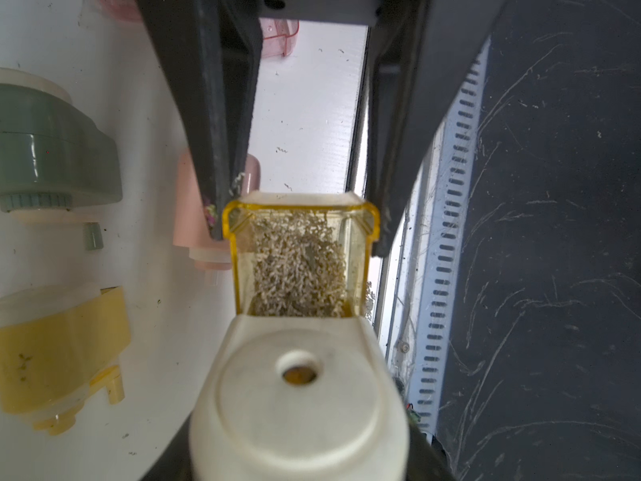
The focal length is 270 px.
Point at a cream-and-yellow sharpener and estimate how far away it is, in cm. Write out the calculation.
Position in the image: (56, 331)
Edge pixels: (45, 286), (78, 411)
Apparent size = sqrt((78 - 45)^2 + (411 - 286)^2) = 129 px
Physical size: about 7.8 cm
Depth = focal length * physical size / apparent size = 270 * 7.8 / 129 = 16.3 cm
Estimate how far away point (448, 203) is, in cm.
28.0
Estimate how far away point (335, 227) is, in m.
0.091
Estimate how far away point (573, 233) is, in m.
0.306
